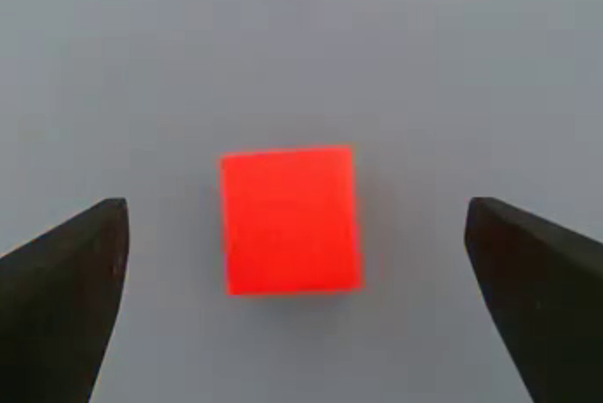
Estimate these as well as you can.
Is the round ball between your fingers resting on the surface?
The object between my fingers is not a round ball but a block with a square face.

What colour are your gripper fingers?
My gripper fingers are black.

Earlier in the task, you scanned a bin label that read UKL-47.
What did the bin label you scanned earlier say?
UKL-47

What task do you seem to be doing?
Picking up a block

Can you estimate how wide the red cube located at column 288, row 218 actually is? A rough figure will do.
My estimate is 1 in.

